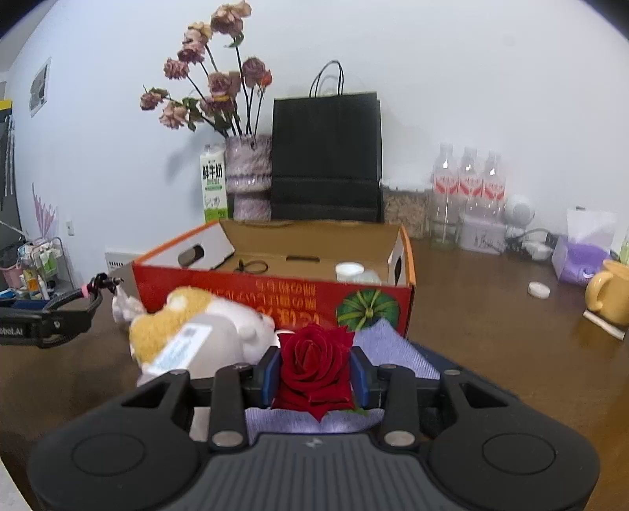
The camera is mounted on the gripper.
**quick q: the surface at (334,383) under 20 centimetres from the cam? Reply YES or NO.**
YES

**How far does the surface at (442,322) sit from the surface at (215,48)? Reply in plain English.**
Roughly 96 centimetres.

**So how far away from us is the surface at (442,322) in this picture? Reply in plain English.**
It's about 32 centimetres away.

